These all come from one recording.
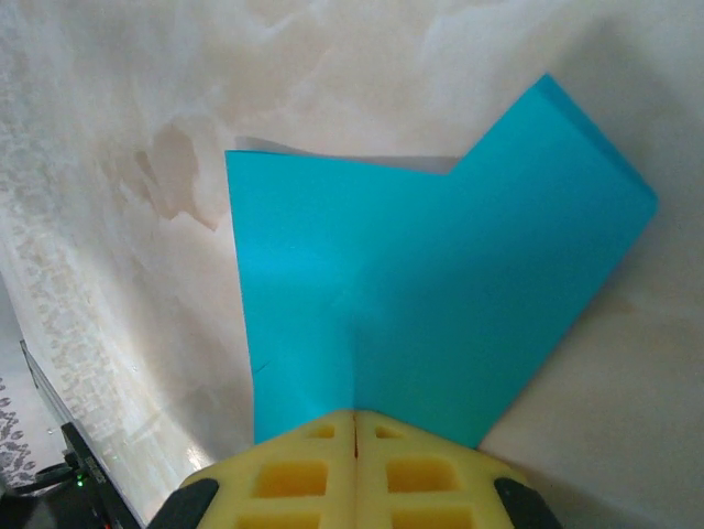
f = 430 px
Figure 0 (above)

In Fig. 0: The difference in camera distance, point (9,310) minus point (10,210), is 25 cm.
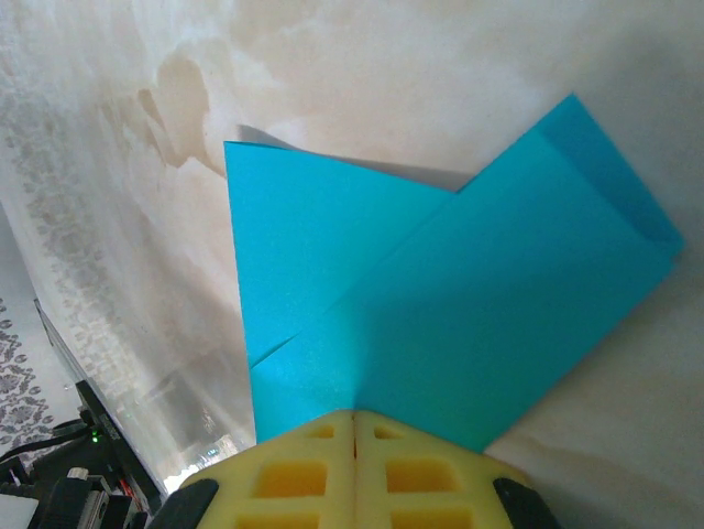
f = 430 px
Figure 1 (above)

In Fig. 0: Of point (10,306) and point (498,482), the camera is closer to point (498,482).
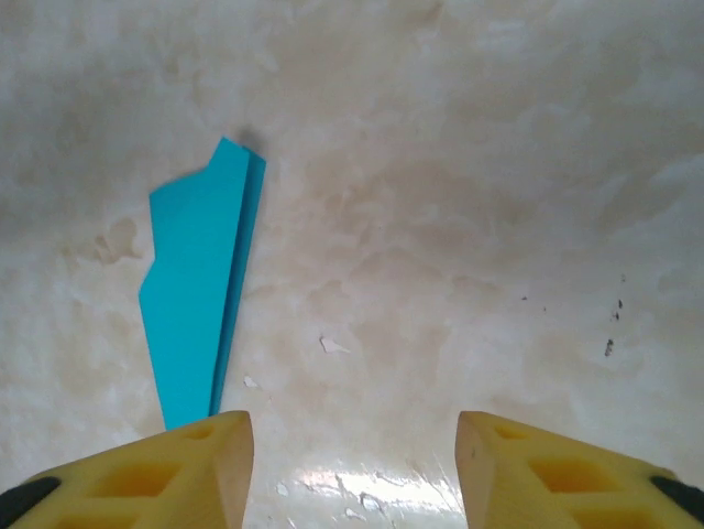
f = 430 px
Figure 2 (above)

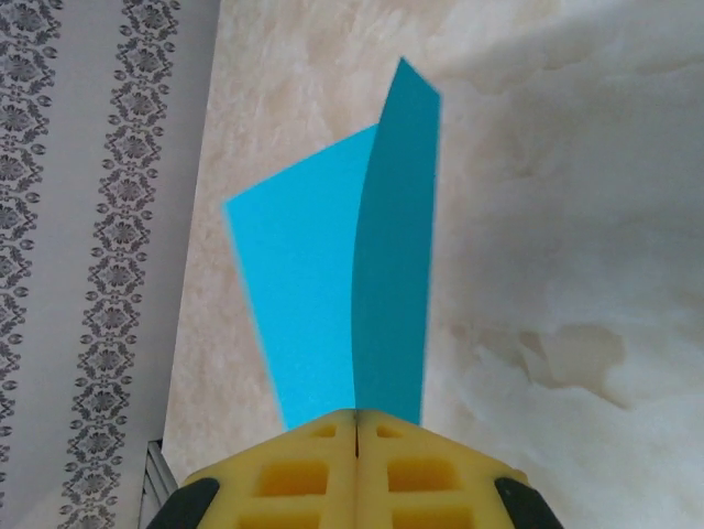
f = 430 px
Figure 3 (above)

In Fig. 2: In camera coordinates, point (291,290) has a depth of 21 cm.
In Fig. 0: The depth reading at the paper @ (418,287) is 7 cm.
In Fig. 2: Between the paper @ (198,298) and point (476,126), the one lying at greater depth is the paper @ (198,298).
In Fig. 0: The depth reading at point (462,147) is 6 cm.
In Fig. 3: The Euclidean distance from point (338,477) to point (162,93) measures 66 cm.
